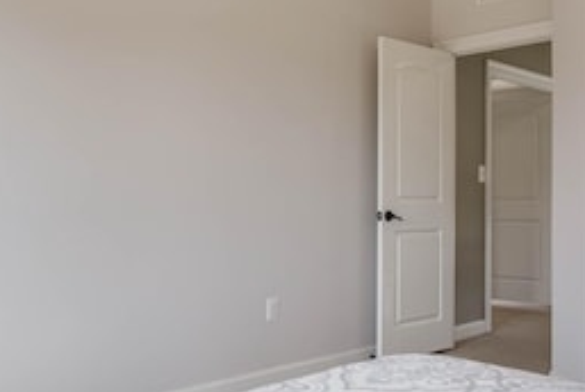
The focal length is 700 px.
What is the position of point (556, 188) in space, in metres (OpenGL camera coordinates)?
(1.28, 0.04, -3.49)

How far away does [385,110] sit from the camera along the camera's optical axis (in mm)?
4079

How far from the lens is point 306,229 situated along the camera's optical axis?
3786 millimetres

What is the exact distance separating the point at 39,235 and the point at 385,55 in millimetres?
2290

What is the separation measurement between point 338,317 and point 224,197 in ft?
3.53

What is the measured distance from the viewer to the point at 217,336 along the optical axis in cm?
335

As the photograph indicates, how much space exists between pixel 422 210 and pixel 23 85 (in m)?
2.55

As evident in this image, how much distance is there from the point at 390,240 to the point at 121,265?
173 cm

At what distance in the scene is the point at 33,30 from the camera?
2683 mm

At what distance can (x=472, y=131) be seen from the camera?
5.29 metres

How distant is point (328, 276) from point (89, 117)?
1.68 m

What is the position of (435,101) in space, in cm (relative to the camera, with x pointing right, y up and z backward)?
(89, 60, -444)

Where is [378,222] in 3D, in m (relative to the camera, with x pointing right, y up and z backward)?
(0.49, -0.15, -4.06)

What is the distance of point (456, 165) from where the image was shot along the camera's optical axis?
504cm

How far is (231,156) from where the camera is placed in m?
3.41

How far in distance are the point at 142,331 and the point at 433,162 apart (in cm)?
222

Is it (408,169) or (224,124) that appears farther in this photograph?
(408,169)

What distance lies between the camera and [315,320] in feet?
12.6

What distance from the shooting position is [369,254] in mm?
4155
